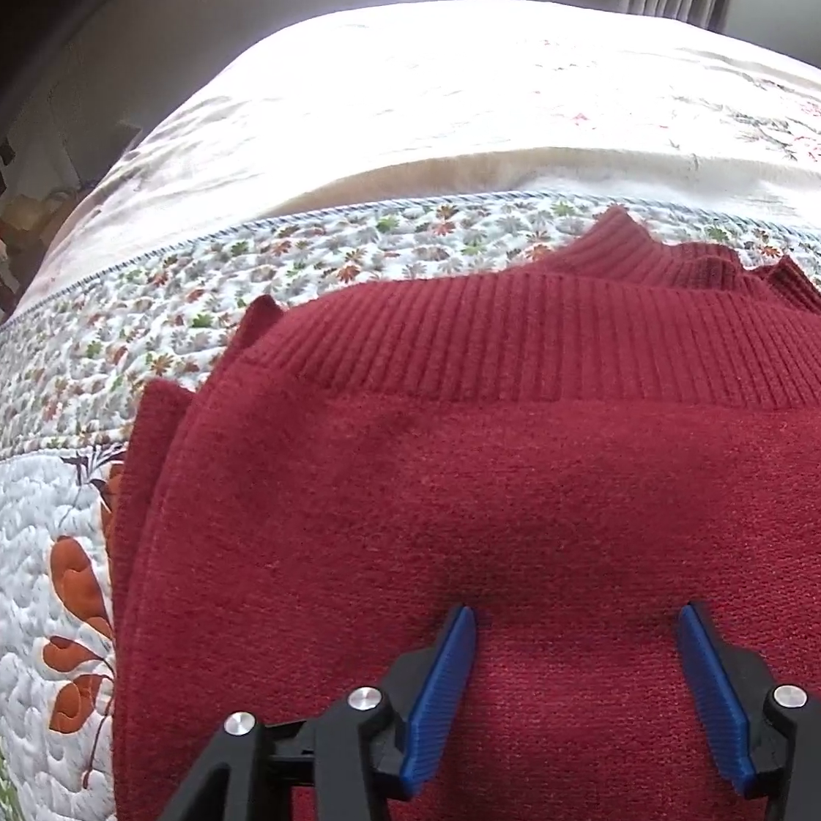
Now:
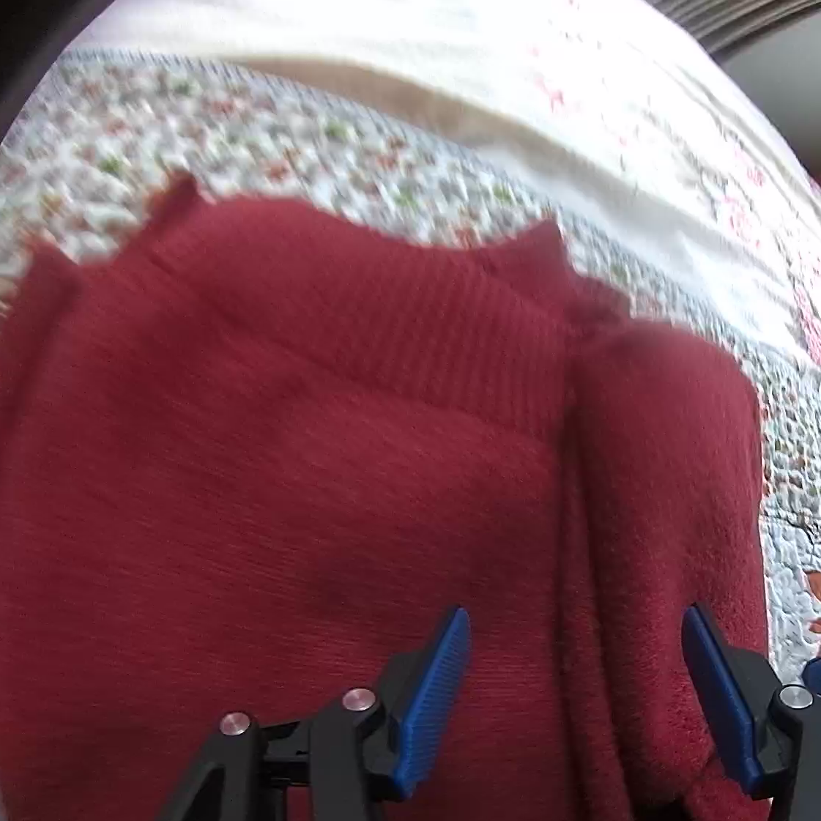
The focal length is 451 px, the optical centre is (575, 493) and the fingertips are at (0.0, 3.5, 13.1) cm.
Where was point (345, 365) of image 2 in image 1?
[444, 391]
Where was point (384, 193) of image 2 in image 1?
[450, 252]
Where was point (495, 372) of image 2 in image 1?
[608, 352]
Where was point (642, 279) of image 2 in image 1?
[745, 233]
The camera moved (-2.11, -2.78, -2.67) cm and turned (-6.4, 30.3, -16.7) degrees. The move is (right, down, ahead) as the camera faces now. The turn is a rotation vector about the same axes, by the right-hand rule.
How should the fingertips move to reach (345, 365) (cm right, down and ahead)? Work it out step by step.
Same point in image 1: (444, 391)
Lens distortion: too large to triangulate
Depth ≈ 12.5 cm
Right of the camera ≈ -7.3 cm
Down from the camera ≈ -4.0 cm
From the fingertips = (right, down, depth) − fingertips = (-7.3, -4.0, 12.5) − (0.0, 3.5, 13.1) = (-7.3, -7.5, -0.6) cm
Is that point where the fingertips would close? no
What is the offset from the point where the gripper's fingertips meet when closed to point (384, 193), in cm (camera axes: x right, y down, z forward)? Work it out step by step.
Same point in image 1: (450, 252)
Lens distortion: too large to triangulate
Depth ≈ 16.2 cm
Right of the camera ≈ -8.9 cm
Down from the camera ≈ -14.0 cm
From the fingertips = (right, down, depth) − fingertips = (-8.9, -14.0, 16.2) − (0.0, 3.5, 13.1) = (-8.9, -17.5, 3.1) cm
Is that point where the fingertips would close? no
